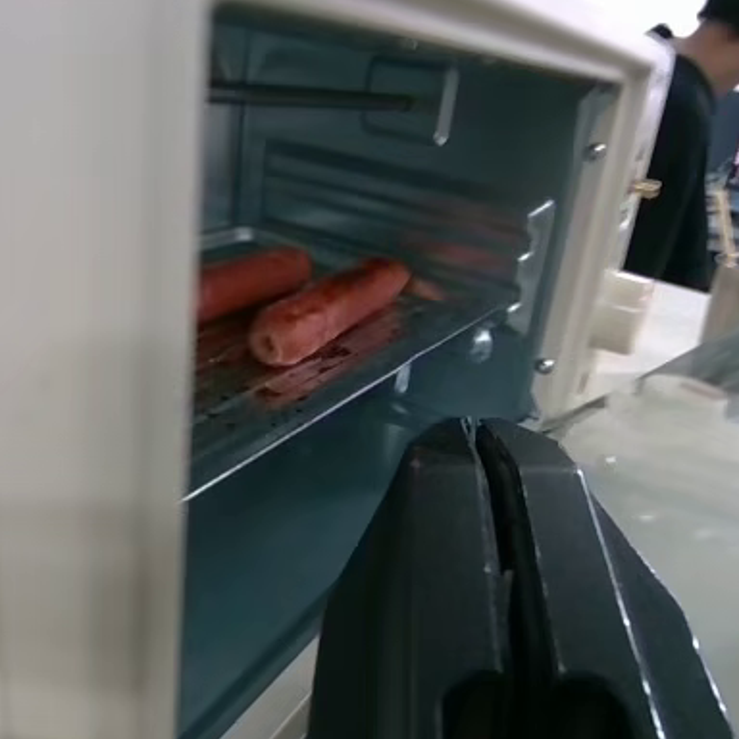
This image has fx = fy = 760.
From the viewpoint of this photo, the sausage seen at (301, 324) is 32 centimeters away.
